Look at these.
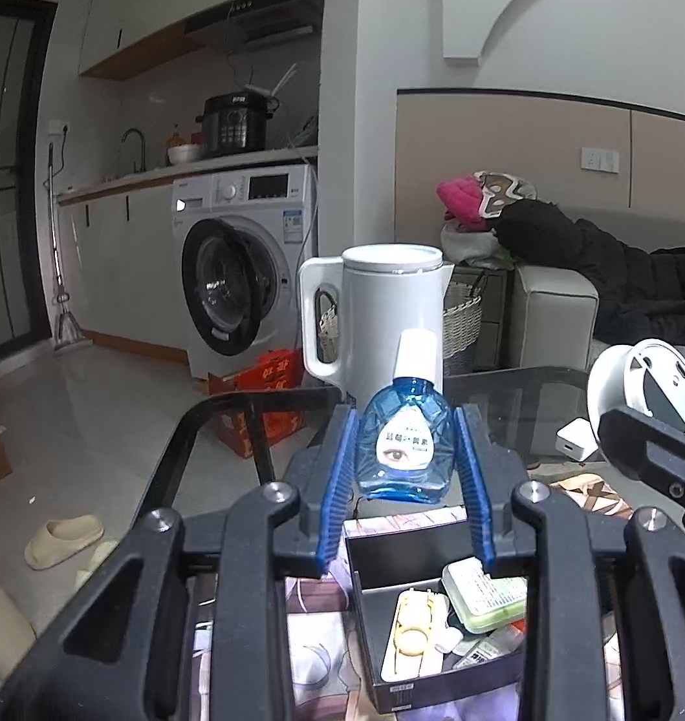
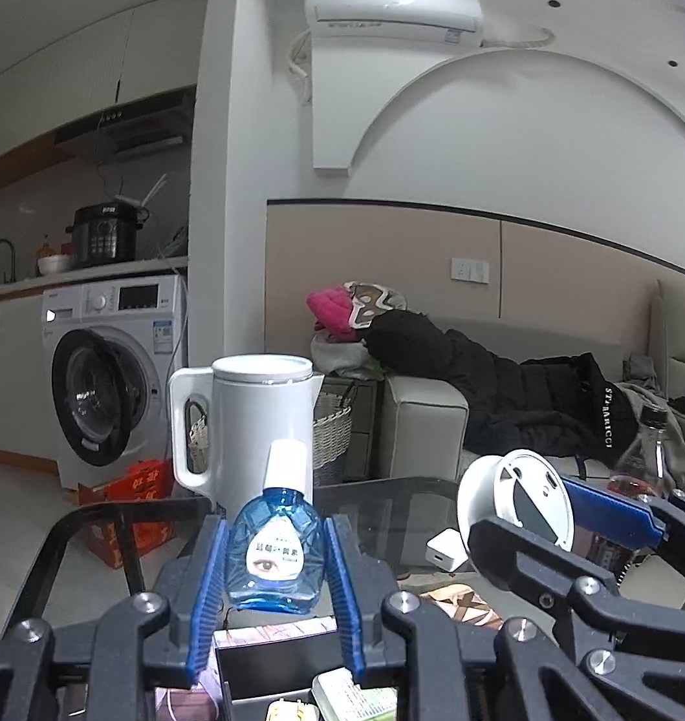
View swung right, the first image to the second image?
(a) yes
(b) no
a
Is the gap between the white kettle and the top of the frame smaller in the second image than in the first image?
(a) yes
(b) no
b
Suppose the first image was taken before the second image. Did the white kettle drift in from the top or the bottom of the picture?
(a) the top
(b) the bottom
a
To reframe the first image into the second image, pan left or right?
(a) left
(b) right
b
